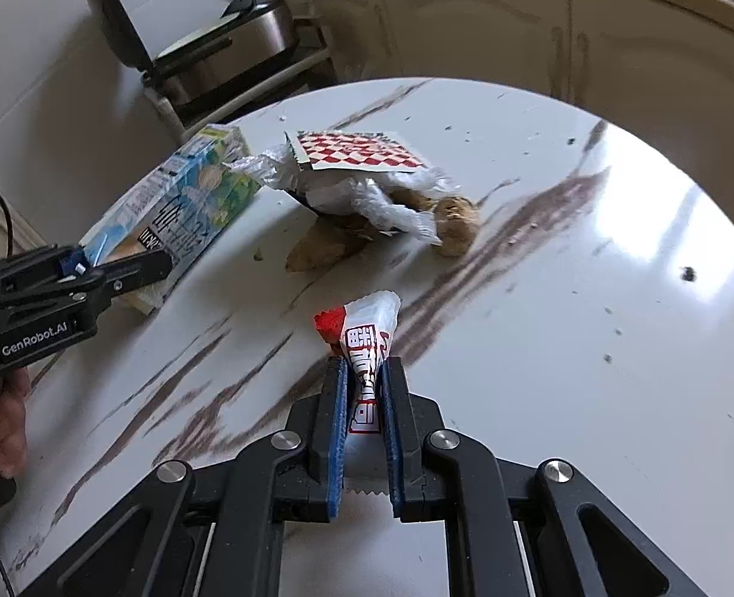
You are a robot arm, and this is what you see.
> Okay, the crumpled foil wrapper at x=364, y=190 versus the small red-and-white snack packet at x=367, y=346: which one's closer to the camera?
The small red-and-white snack packet
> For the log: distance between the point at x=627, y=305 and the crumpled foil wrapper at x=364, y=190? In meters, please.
About 0.130 metres
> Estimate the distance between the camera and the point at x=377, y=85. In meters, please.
About 0.294 metres
